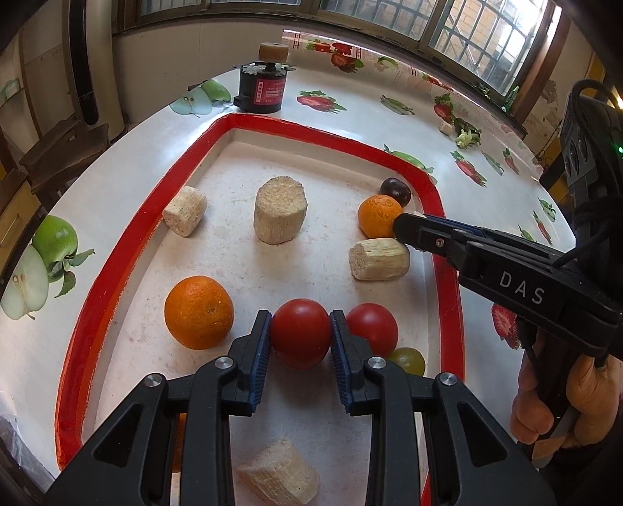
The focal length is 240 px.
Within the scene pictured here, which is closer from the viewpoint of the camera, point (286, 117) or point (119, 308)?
point (119, 308)

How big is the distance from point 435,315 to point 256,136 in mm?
216

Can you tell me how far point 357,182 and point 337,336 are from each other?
15.6cm

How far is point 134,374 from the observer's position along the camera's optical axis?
0.317 feet

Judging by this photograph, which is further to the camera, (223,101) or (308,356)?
(223,101)

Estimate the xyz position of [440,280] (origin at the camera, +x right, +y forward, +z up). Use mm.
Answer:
(103, 153, -18)

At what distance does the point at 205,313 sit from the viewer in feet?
0.322

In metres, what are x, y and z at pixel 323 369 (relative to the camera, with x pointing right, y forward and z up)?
(0.013, 0.121, -0.063)

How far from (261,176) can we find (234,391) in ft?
0.535

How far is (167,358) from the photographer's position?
107 millimetres

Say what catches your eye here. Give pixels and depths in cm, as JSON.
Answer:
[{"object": "orange", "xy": [199, 317], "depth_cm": 9.6}, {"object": "red-rimmed white tray", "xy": [129, 234], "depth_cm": 11.1}, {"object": "red tomato", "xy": [301, 331], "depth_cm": 10.3}, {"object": "green grape", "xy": [409, 360], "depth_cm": 11.0}]

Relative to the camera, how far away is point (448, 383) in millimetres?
61

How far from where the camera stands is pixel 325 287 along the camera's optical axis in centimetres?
14.8

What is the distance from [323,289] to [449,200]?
0.676 ft

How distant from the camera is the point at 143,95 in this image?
1204mm

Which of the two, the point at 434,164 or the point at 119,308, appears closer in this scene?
the point at 119,308

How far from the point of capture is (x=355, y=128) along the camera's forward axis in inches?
10.94

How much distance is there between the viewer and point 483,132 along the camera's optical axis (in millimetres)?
439
